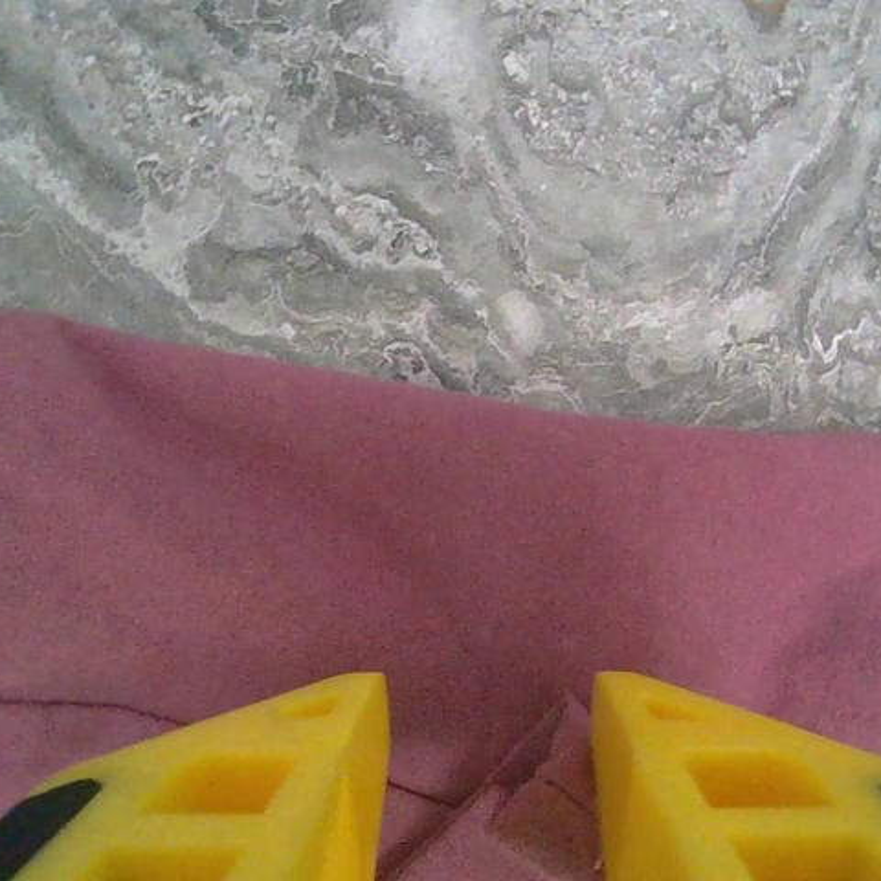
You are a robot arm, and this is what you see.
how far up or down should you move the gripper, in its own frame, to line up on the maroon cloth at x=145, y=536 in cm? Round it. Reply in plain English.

Go 2 centimeters up.

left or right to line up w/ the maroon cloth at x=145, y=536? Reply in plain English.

Left, no doubt.

